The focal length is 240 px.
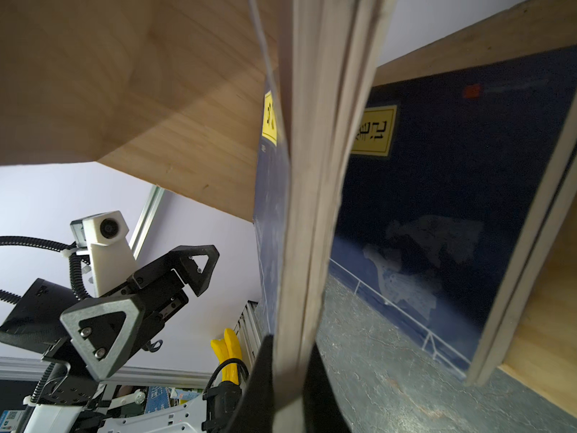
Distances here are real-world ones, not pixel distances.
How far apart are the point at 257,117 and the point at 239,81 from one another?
3.2 centimetres

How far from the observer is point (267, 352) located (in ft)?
0.265

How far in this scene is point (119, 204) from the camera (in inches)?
23.71

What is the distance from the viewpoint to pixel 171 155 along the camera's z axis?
0.666 feet

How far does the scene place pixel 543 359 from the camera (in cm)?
10.3

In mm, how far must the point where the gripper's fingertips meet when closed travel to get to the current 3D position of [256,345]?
674

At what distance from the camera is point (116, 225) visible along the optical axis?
27.3 cm

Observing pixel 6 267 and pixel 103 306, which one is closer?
pixel 103 306

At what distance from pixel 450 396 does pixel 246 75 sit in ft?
1.331

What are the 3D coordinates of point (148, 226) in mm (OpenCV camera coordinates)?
(-361, 24, 621)

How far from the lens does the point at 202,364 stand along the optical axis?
84.8 cm

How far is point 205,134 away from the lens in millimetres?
209

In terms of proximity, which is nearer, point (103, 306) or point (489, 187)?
point (489, 187)

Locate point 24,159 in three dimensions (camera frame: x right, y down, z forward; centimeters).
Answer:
(-12.1, -2.5, 10.9)

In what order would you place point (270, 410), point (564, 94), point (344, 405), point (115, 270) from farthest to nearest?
point (344, 405)
point (115, 270)
point (564, 94)
point (270, 410)

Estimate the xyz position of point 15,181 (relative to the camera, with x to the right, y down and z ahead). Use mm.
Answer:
(-596, -71, 520)

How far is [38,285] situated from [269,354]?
34.3 cm

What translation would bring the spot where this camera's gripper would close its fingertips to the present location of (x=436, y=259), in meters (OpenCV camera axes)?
(0.077, -0.027, 0.030)

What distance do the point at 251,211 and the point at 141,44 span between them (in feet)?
0.497

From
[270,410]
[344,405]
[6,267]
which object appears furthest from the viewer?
[6,267]

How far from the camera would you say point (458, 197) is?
0.394ft

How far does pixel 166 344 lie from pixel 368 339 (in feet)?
2.157

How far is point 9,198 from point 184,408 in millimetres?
567

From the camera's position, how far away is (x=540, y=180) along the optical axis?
96 mm

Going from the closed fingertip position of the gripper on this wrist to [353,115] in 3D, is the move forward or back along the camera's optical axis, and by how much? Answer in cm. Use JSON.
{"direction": "back", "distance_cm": 4.1}

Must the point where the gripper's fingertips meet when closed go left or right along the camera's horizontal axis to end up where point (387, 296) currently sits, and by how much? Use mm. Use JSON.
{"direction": "right", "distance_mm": 62}
